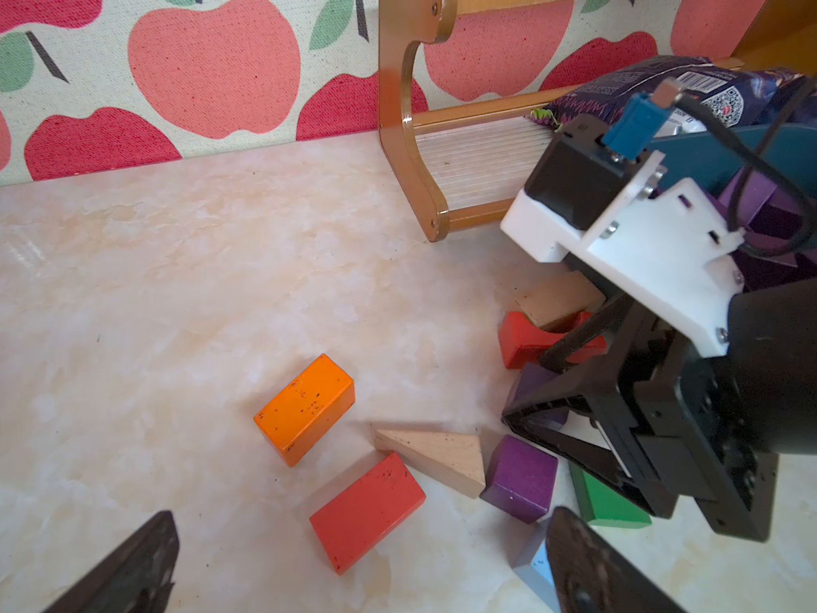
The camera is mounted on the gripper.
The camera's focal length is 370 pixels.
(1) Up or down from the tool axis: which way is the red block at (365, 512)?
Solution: Down
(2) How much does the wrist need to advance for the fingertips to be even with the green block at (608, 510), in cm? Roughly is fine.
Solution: 7 cm
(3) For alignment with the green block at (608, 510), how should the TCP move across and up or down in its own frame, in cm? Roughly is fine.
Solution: 13 cm right and 8 cm down
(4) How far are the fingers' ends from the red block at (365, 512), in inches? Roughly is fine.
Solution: 4 in
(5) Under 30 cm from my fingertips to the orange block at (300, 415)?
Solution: Yep
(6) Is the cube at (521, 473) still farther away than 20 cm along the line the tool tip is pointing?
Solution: Nope
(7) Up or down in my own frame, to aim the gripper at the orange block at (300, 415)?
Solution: Down
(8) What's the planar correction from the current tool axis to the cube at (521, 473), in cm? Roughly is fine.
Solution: 9 cm right and 7 cm down
